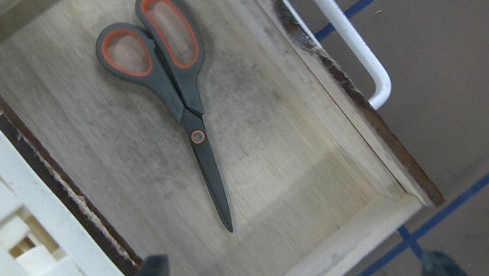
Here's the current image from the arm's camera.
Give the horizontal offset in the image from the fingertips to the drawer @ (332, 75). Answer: right: 3 centimetres
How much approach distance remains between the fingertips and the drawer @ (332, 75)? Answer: around 12 centimetres
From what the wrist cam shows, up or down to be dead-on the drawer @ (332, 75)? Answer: up
